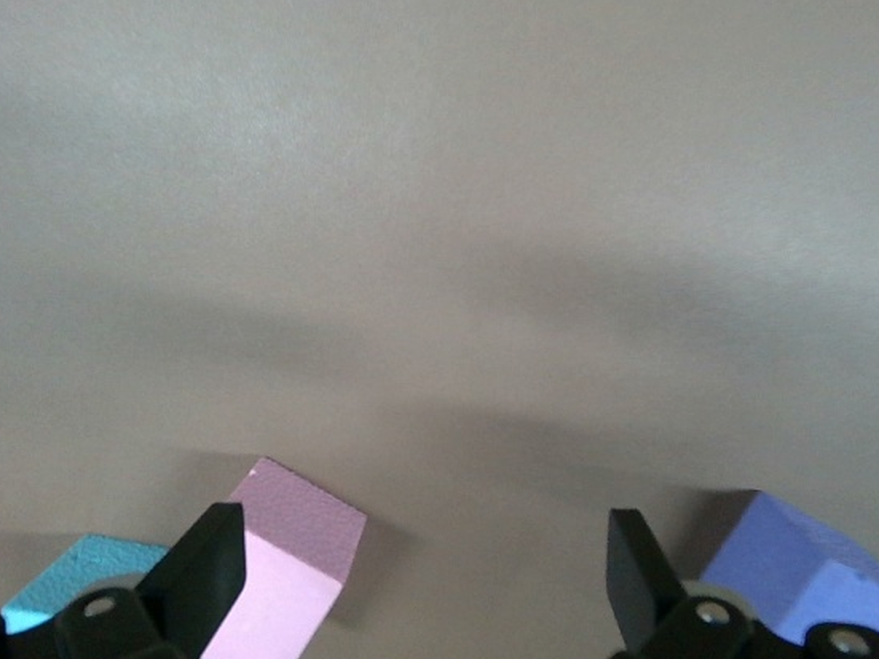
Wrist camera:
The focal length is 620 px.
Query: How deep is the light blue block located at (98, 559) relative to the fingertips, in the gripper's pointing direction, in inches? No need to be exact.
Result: approximately 5 inches
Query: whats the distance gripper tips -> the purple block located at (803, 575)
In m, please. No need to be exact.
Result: approximately 0.19 meters
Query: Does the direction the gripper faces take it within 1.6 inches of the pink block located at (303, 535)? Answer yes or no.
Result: no
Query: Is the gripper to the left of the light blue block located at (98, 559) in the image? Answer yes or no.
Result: no
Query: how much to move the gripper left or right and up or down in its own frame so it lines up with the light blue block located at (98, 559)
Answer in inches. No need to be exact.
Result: 7 inches left, then 3 inches down
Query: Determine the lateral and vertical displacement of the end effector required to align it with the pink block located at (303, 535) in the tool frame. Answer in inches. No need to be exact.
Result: 2 inches left, then 2 inches down
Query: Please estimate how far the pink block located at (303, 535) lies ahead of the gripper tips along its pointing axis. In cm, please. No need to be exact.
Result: approximately 10 centimeters
